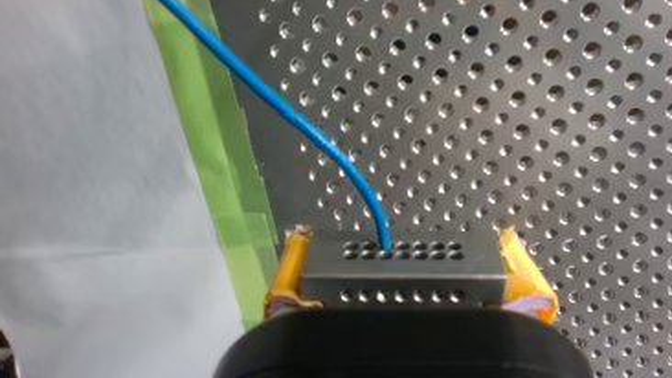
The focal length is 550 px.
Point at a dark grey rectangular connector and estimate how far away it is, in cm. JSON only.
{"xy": [441, 270], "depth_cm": 11.0}
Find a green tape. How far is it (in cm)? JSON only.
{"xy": [199, 76], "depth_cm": 33.2}
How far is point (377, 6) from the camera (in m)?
0.30
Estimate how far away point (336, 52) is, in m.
0.31
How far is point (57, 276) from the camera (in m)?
0.45
